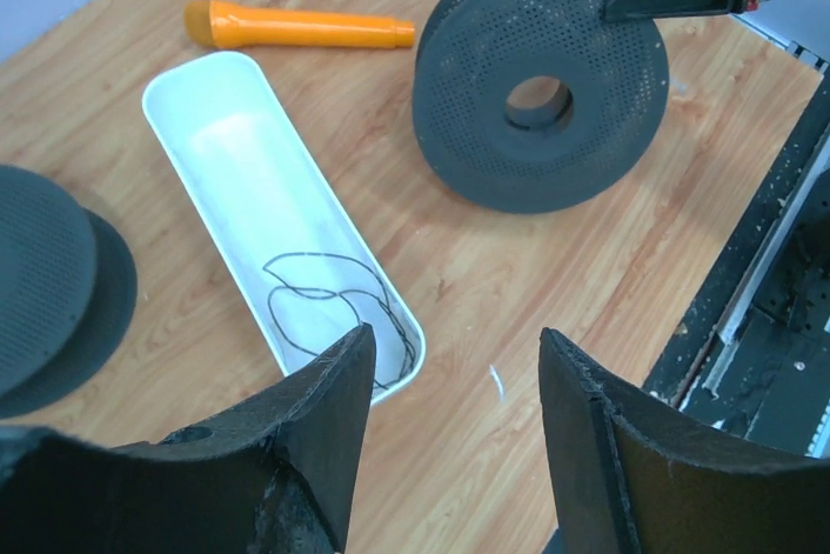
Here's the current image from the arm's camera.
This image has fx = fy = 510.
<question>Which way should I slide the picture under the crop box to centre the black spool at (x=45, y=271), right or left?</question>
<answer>Right.</answer>
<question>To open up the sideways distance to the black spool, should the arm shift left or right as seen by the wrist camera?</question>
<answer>Right.</answer>
